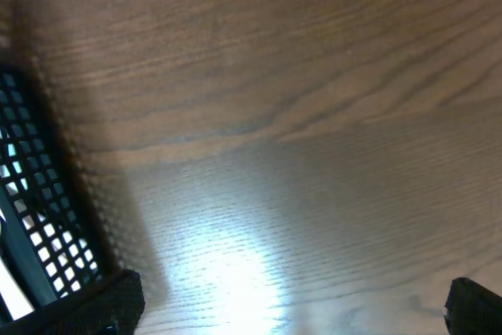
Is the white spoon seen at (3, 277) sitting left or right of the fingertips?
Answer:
Left
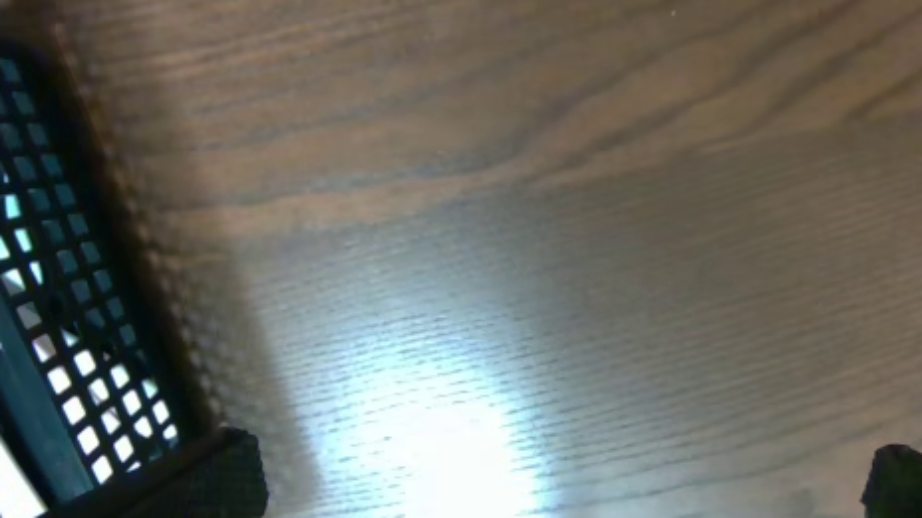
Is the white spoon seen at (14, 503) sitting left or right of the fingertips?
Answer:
Left
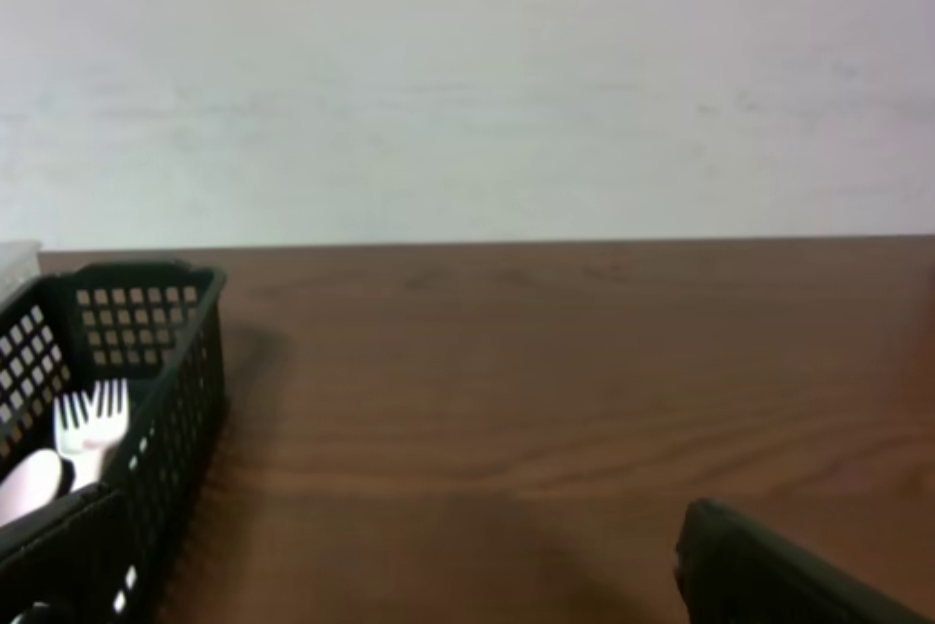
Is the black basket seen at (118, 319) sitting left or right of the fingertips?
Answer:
Left
